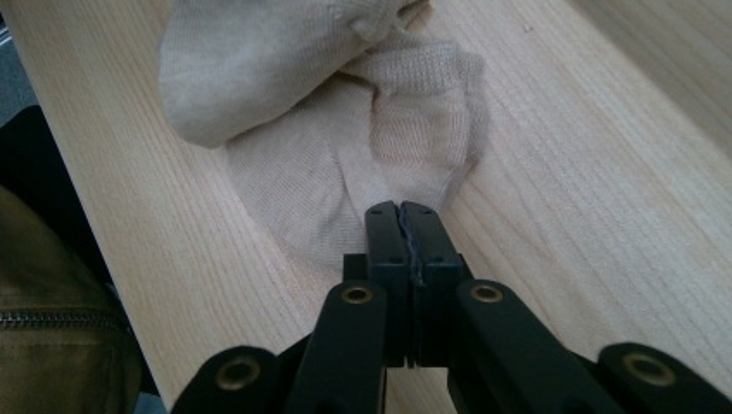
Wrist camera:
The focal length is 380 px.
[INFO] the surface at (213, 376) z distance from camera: 5.2 centimetres
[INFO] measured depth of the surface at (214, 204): 12.5 centimetres
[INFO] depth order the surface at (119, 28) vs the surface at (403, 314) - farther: the surface at (119, 28)
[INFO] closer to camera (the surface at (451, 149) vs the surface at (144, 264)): the surface at (451, 149)
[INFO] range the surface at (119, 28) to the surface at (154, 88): 3.4 centimetres
